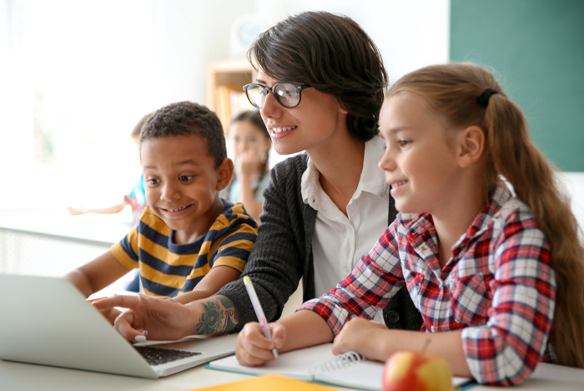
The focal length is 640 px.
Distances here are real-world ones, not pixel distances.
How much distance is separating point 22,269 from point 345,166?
1826 mm

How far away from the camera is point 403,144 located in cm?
100

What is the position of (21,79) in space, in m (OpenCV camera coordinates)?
(-1.65, -0.70, 3.88)

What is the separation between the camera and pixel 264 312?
127cm

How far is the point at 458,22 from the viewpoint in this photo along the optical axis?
346 centimetres

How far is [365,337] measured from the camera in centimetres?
95

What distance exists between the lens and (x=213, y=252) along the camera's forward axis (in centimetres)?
143

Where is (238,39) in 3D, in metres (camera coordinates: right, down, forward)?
(-0.39, -1.13, 4.64)

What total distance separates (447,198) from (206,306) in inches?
18.2

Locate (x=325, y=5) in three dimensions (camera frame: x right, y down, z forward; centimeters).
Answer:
(22, -125, 420)

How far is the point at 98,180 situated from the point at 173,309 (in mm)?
3281

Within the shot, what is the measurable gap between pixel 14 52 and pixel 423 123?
3515 millimetres

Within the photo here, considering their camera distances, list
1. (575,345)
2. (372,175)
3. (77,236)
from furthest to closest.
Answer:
(77,236) → (372,175) → (575,345)

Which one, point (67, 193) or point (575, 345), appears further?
point (67, 193)

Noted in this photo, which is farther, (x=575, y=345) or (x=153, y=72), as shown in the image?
(x=153, y=72)

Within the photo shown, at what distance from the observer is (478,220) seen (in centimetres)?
98

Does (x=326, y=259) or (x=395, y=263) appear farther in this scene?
(x=326, y=259)

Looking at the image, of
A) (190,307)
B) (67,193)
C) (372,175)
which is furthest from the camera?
(67,193)

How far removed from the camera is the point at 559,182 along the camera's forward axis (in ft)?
3.25

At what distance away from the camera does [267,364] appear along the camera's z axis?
0.96 m

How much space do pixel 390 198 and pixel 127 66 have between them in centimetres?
341

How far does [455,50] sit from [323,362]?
9.45 ft

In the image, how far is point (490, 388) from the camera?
0.84 m
